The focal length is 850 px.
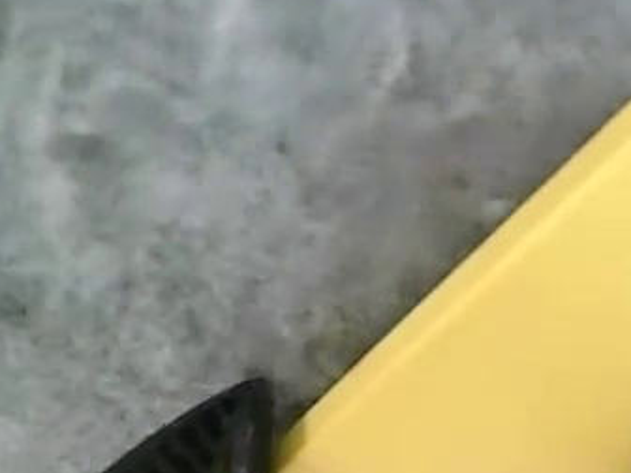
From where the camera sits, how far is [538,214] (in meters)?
0.100

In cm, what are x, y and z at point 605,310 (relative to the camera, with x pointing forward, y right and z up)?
(10.2, 3.5, -0.9)

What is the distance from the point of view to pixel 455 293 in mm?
104

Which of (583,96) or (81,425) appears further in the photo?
(81,425)

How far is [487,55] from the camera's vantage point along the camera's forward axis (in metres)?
0.098

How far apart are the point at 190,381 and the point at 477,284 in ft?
0.142

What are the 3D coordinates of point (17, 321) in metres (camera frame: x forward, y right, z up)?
(0.116, -0.040, -0.012)

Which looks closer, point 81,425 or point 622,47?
point 622,47

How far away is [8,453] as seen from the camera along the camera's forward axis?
12.5 centimetres

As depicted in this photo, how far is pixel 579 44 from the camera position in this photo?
9.7 centimetres

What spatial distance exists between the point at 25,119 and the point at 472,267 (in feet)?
0.187

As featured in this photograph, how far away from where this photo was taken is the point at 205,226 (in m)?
0.109

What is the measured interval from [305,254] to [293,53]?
0.026m

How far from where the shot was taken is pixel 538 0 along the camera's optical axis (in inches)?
3.74

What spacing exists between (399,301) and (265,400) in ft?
0.073

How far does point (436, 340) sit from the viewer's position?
10.5 centimetres

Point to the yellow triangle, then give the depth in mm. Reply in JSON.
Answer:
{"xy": [541, 321], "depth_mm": 103}
